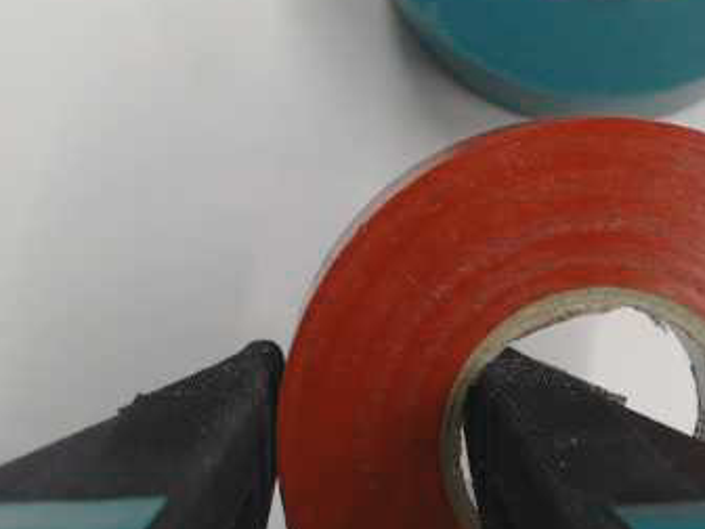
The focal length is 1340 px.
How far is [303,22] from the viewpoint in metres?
0.225

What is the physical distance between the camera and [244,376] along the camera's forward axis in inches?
5.10

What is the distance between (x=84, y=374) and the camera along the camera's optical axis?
221mm

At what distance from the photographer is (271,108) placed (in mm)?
224

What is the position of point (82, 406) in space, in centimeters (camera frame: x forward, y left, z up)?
(22.0, 4.5, -2.3)

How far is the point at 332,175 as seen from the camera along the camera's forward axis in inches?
8.70

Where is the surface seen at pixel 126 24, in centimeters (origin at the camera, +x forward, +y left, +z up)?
(22.9, 3.8, 4.1)

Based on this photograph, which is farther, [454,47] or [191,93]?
[191,93]

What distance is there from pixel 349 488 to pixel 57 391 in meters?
0.104

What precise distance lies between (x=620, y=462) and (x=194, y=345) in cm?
13.1

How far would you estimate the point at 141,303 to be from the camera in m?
0.221

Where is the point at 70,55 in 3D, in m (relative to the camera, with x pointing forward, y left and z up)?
(0.229, 0.048, 0.036)

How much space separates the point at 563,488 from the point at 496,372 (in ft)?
0.113

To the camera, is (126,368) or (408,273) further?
(126,368)

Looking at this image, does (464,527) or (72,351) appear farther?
(72,351)

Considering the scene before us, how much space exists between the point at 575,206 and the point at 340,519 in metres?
0.037

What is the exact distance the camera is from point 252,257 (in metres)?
0.220

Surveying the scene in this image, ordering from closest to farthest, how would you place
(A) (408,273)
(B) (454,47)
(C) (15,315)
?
(A) (408,273)
(B) (454,47)
(C) (15,315)

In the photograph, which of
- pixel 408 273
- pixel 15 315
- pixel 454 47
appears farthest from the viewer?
pixel 15 315

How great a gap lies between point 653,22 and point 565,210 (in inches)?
3.24

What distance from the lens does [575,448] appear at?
101mm

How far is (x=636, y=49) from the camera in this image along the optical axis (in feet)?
0.650

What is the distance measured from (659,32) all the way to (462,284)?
0.087 m
